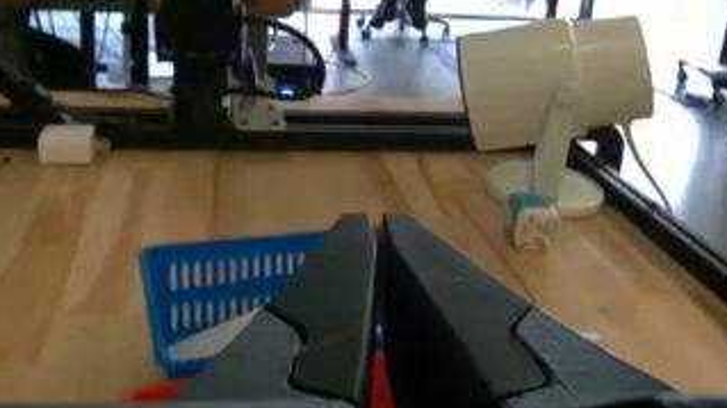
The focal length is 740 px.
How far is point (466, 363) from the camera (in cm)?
6.5
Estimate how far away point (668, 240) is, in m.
0.586
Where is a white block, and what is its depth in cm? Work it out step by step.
Position in the image: (67, 140)
Edge pixels: (37, 143), (94, 143)
Apparent span = 94 - 37 = 57 px
True span ≈ 5.1 cm
Distance from the camera = focal length · true span / apparent span = 740 · 5.1 / 57 = 66.2 cm
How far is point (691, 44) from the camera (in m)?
4.113
